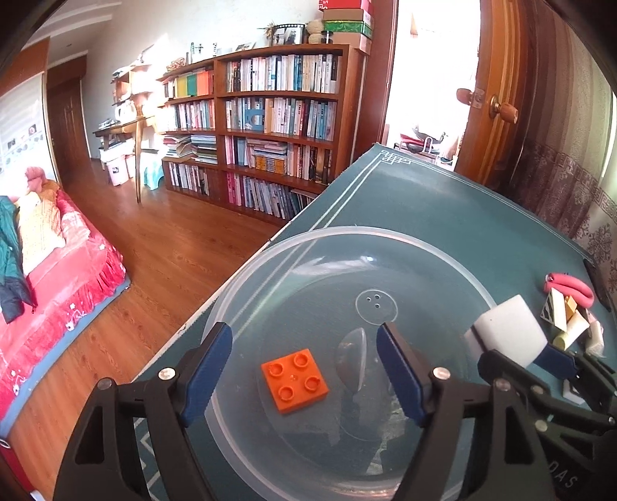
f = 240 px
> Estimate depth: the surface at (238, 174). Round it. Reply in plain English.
The depth of the surface at (238, 174) is 1.42 meters.
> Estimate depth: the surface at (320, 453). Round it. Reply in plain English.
The depth of the surface at (320, 453) is 0.11 meters.
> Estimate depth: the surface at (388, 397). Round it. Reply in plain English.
The depth of the surface at (388, 397) is 0.13 meters.
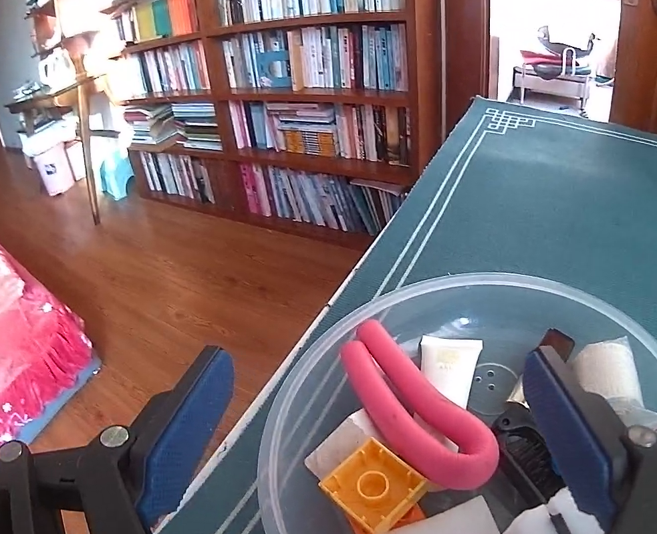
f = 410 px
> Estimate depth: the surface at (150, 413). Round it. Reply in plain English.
The depth of the surface at (150, 413) is 0.08 meters.
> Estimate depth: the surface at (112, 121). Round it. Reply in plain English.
The depth of the surface at (112, 121) is 1.90 meters.
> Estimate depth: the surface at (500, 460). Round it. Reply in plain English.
The depth of the surface at (500, 460) is 0.16 meters.
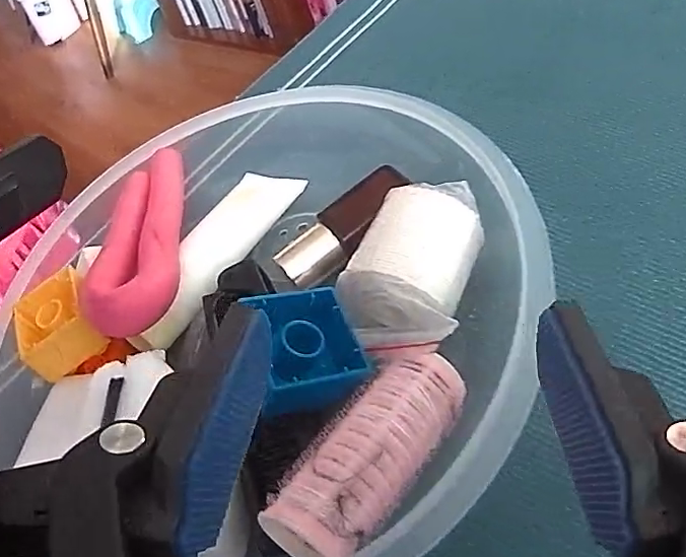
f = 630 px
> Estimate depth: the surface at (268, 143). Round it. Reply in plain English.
The depth of the surface at (268, 143) is 0.28 meters.
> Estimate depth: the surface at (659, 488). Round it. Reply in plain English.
The depth of the surface at (659, 488) is 0.07 meters.
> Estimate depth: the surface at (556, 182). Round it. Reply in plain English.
The depth of the surface at (556, 182) is 0.23 meters.
